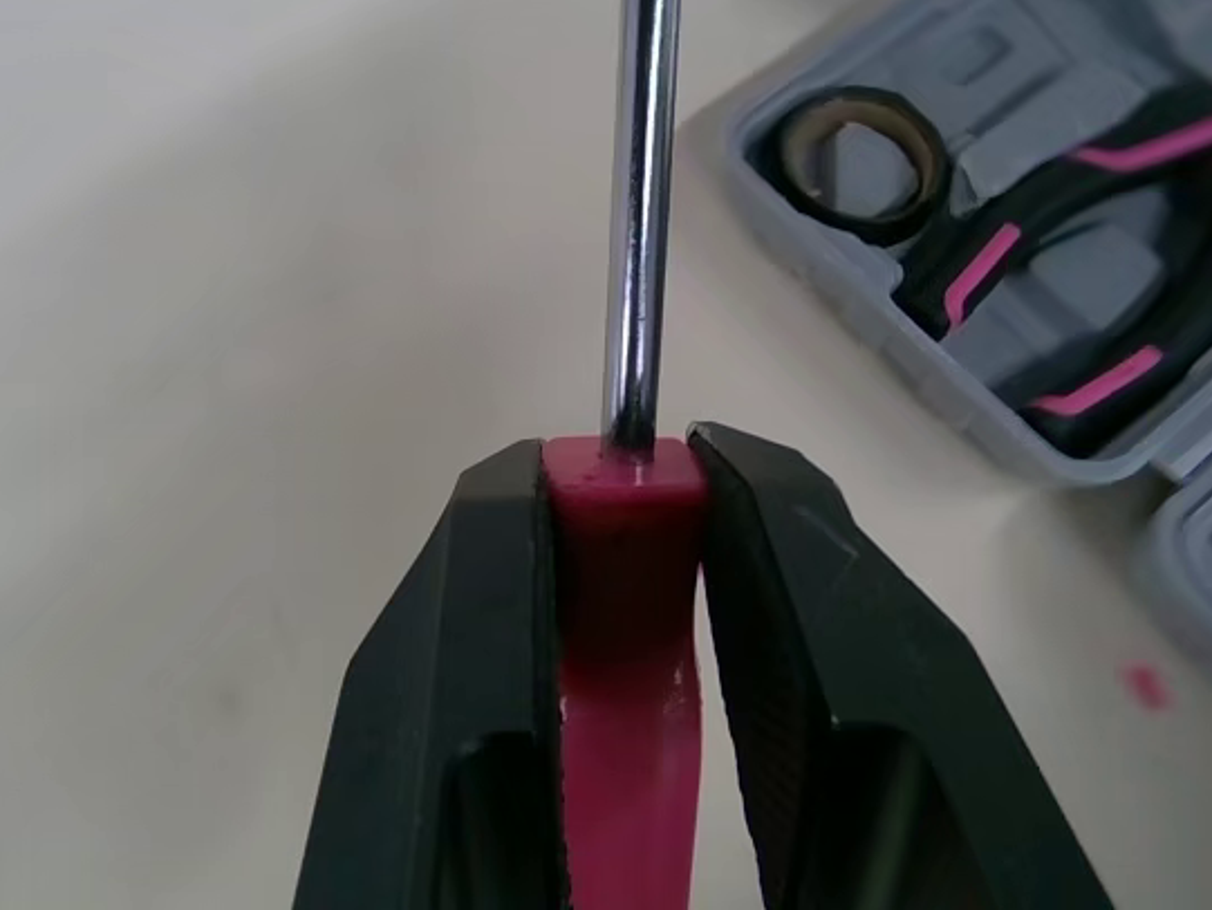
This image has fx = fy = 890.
Q: Let's figure out how wide the tape roll at (883, 113) is.
A: 2.7 cm B: 1.2 cm C: 4.2 cm D: 1.8 cm
A: C
Q: Let me know the depth of the tape roll at (883, 113).
A: 96.5 cm B: 35.7 cm C: 58.7 cm D: 21.7 cm
A: D
